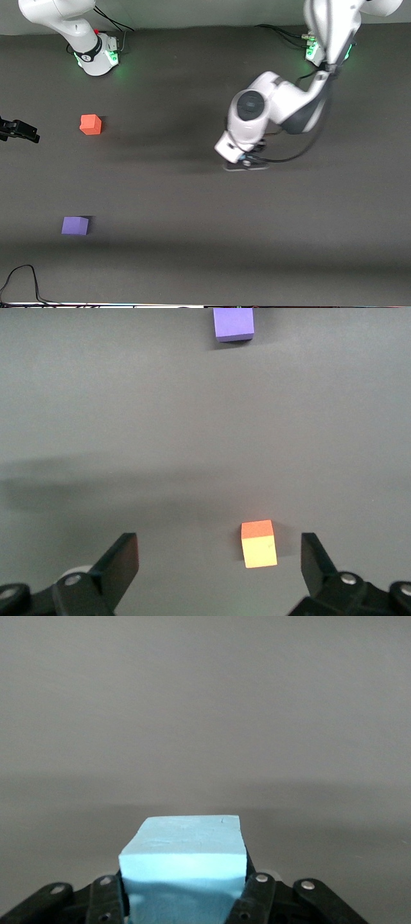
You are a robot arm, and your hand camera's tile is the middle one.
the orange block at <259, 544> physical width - 6 cm
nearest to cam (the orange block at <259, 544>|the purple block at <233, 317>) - the purple block
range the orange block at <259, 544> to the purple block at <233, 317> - 40 cm
